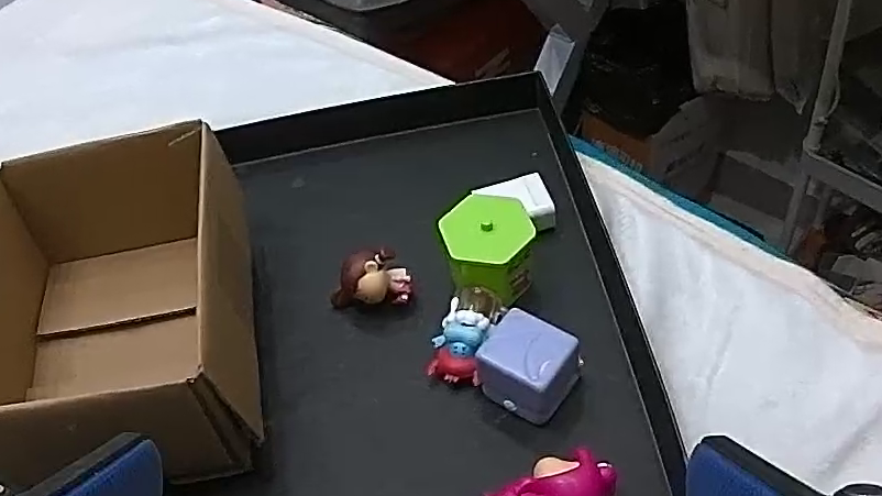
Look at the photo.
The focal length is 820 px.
Which is nearer in depth, the shallow black tray at (376, 462) or the cardboard box at (101, 308)? shallow black tray
What's the minimum gripper opening that fits around the small pale cube toy at (529, 363)? In inches, please. Roughly is fine. Digits only. 2
